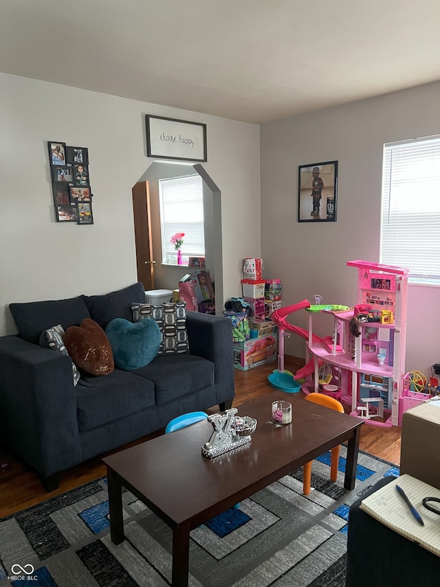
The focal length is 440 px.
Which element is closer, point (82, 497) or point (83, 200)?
point (82, 497)

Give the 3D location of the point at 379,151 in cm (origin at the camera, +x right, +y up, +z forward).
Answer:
(131, 116, 358)

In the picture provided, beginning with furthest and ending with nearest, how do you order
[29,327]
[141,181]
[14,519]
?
[141,181] → [29,327] → [14,519]

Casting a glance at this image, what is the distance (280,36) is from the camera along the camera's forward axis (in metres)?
2.30

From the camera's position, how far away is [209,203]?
16.6ft

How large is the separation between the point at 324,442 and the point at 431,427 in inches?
20.5

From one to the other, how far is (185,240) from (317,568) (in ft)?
14.0

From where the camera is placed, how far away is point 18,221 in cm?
296

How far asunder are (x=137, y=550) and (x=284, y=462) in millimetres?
769

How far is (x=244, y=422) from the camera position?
2.09 m

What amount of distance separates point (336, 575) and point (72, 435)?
57.7 inches

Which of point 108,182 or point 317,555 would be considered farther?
point 108,182

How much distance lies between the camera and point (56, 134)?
3.08 meters

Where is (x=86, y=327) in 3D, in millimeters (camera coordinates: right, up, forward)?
(-879, -227, 2881)

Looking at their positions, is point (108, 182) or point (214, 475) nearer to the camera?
point (214, 475)

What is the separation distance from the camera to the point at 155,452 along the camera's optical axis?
1.93 meters

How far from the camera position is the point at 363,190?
3.72 metres

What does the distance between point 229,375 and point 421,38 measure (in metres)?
2.42

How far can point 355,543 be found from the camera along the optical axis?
1.38 meters

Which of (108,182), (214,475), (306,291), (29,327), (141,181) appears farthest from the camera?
(141,181)

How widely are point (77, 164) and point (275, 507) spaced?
262cm

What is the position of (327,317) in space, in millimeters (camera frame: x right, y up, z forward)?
(1021, -228, 4137)

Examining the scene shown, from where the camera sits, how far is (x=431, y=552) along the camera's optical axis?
1204 millimetres
